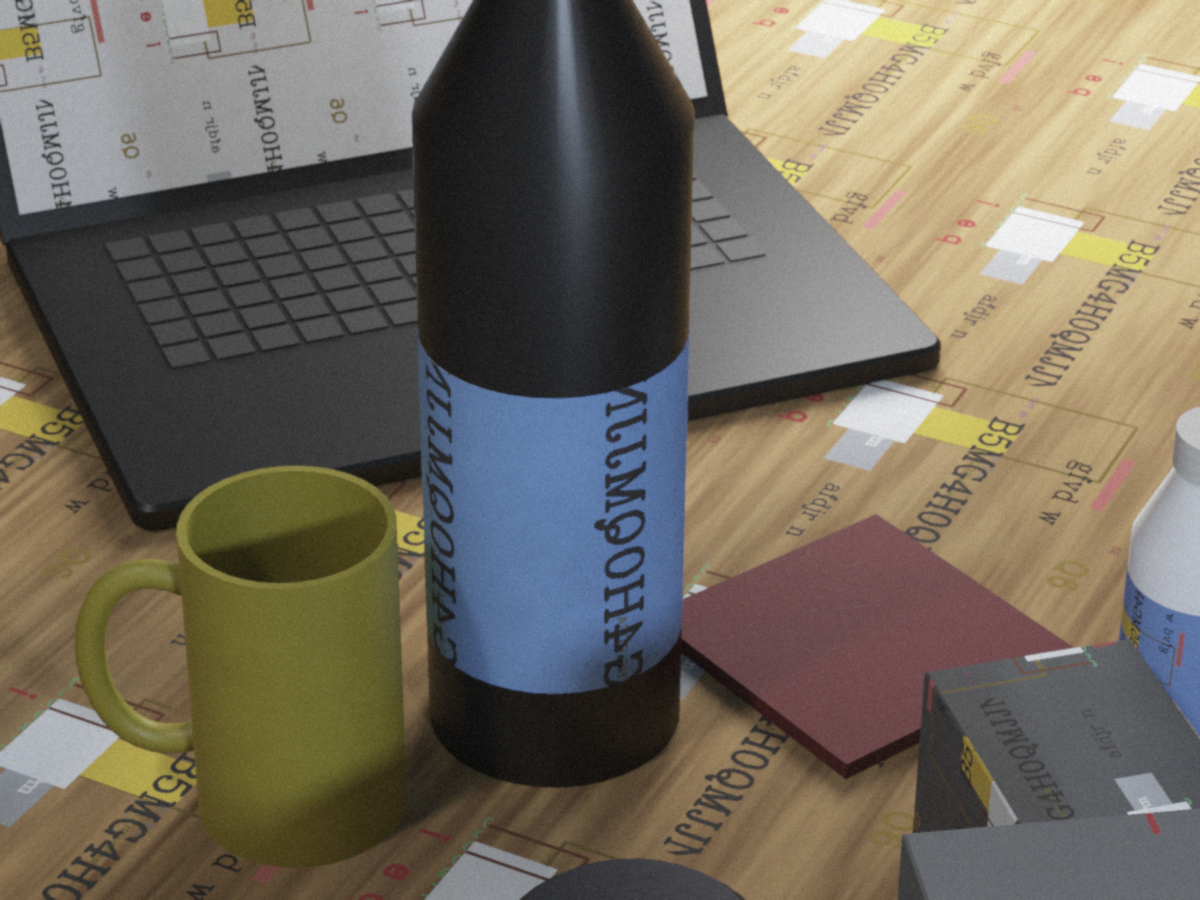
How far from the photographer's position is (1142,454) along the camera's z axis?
1239 millimetres

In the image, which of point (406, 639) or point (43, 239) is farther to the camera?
point (43, 239)

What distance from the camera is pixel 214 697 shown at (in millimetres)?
998

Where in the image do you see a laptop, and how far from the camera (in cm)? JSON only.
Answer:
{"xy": [289, 236], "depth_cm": 135.9}

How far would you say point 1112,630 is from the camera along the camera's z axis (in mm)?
1139

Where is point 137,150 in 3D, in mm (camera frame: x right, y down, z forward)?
(-203, -132, 1375)

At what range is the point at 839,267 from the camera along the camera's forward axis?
134.1 cm

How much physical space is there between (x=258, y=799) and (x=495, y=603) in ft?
0.33

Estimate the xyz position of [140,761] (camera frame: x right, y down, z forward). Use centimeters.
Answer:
(-15.7, 10.7, 107.1)

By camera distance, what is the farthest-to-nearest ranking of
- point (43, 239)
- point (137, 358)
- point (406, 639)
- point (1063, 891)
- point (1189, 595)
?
point (43, 239)
point (137, 358)
point (406, 639)
point (1189, 595)
point (1063, 891)

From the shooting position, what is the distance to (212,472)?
3.944ft

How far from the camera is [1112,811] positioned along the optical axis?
0.94m

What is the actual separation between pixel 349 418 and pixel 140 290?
0.450ft

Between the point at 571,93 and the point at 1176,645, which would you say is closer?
the point at 571,93

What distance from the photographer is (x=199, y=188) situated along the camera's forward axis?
1384 millimetres

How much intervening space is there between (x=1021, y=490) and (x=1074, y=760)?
0.27m

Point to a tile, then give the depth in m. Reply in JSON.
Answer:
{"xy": [851, 639], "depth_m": 1.122}

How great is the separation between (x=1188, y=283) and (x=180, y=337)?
1.423 ft

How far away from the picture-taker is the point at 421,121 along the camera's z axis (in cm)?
95.9
